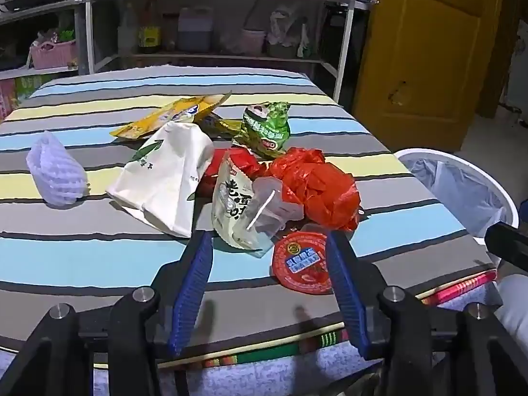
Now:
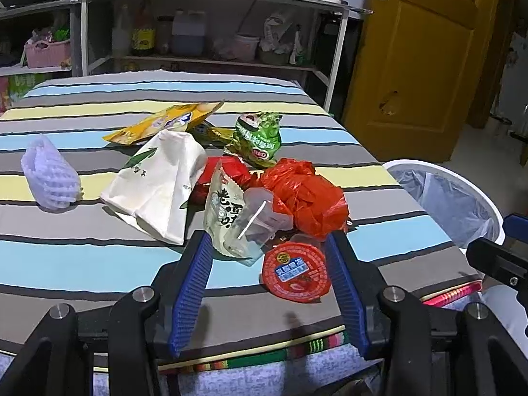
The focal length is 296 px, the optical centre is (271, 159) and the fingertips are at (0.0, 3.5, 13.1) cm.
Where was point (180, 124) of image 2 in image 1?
[187, 116]
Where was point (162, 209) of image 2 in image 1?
[170, 202]
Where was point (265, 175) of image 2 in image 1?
[274, 165]
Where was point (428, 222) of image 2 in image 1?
[441, 210]
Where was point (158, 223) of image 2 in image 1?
[165, 215]
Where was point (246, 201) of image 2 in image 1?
[255, 191]
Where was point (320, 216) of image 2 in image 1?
[331, 204]
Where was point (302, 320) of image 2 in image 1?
[311, 313]
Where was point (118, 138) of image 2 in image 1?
[124, 133]
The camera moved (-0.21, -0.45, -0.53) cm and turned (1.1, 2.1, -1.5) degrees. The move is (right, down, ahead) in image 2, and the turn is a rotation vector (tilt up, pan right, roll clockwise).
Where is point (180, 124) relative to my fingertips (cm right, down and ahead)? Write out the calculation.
In image 1: (187, 116)
Lens distortion: small
With the camera's turn undone = (187, 116) rotated by (-1.1, -2.1, 1.5) degrees = (176, 119)
Shift in y = 119 - 124 = -5 px, too small to triangulate
Depth ≈ 30.2 cm
Right of the camera ≈ -9.6 cm
Down from the camera ≈ -3.7 cm
Offset = (right, down, depth) - fingertips = (-9.6, -3.7, 30.2) - (0.0, 3.5, 13.1) = (-9.6, -7.2, 17.1) cm
Would closing now pinch that exact spot? no
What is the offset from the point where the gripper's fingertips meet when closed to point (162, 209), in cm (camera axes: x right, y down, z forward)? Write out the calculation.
In image 1: (170, 202)
Lens distortion: small
With the camera's turn undone = (170, 202) rotated by (-1.1, -2.1, 1.5) degrees = (156, 206)
Shift in x = 156 - 162 = -6 px, too small to triangulate
Depth ≈ 21.8 cm
Right of the camera ≈ -8.5 cm
Down from the camera ≈ 3.9 cm
Offset = (right, down, depth) - fingertips = (-8.5, 3.9, 21.8) - (0.0, 3.5, 13.1) = (-8.5, 0.4, 8.7) cm
Would closing now pinch that exact spot? no
